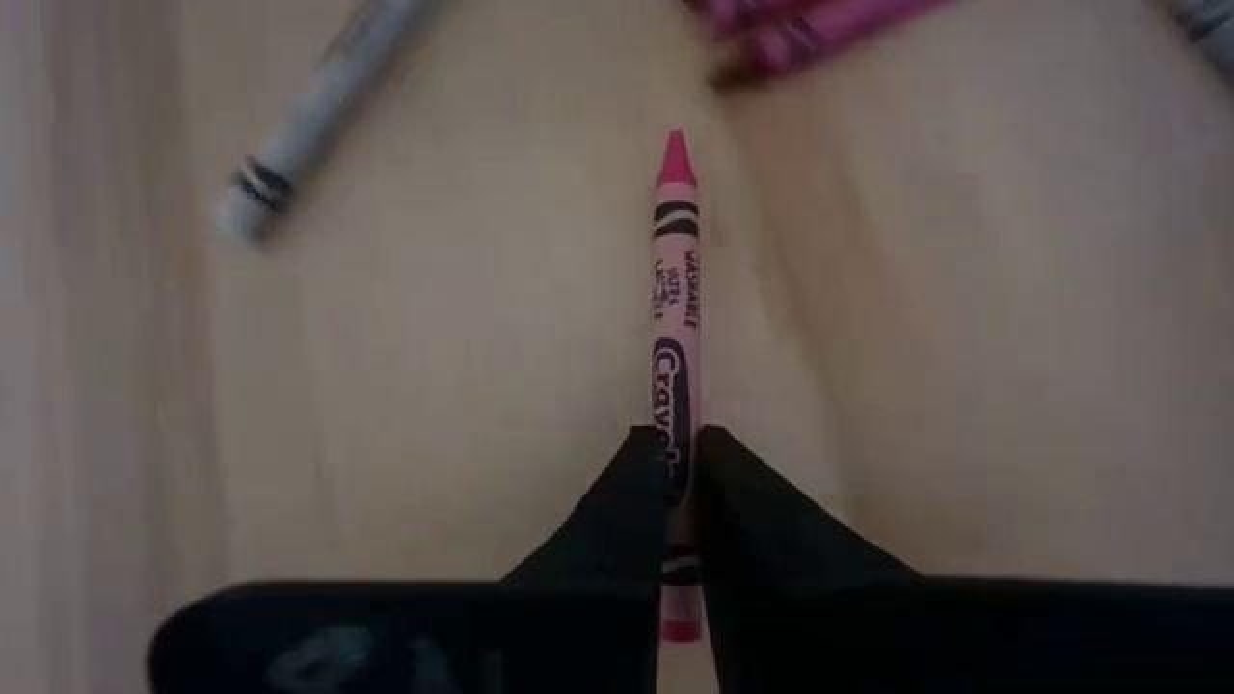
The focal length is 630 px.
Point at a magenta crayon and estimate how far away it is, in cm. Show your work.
Location: (673, 290)
Endpoints: (674, 132), (677, 642)
Size in the image = √((677 − 674)² + (642 − 132)²) = 510 px
Real size ≈ 9.3 cm
Depth = focal length × real size / size in the image = 630 × 9.3 / 510 = 11.5 cm
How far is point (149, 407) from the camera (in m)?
0.116
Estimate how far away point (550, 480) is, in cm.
11.3
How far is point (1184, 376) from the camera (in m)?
0.118
